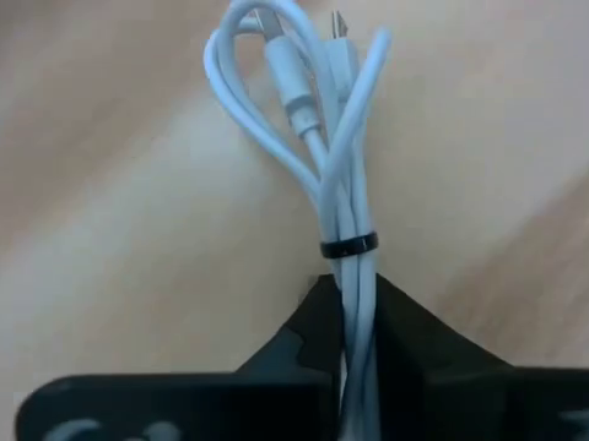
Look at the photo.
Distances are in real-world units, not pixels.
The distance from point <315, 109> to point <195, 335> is 7.4 centimetres.
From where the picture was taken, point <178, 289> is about 12.0 centimetres away.
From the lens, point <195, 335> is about 12.0 centimetres away.
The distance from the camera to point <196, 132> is 12.0 centimetres.
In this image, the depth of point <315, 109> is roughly 9.6 centimetres.
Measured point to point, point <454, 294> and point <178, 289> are 8.4 centimetres apart.
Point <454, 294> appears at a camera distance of 11.9 centimetres.
